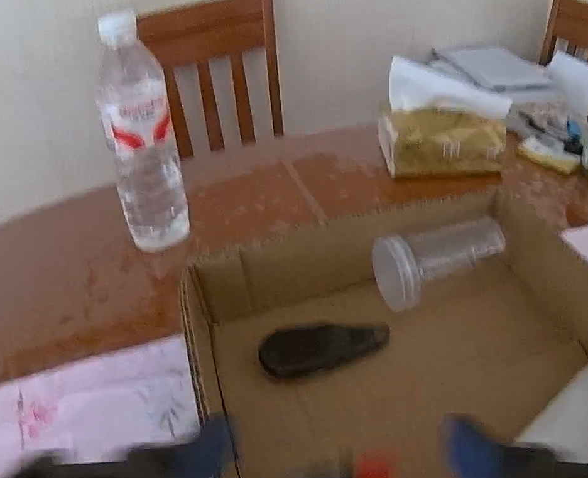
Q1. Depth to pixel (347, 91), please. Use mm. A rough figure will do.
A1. 1273 millimeters.

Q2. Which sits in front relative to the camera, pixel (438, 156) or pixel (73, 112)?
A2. Pixel (438, 156).

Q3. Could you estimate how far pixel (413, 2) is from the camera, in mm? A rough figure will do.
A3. 1172 millimeters.

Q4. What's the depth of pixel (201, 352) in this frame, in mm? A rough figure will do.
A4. 255 millimeters.

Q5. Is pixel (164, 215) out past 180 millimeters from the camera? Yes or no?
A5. Yes.

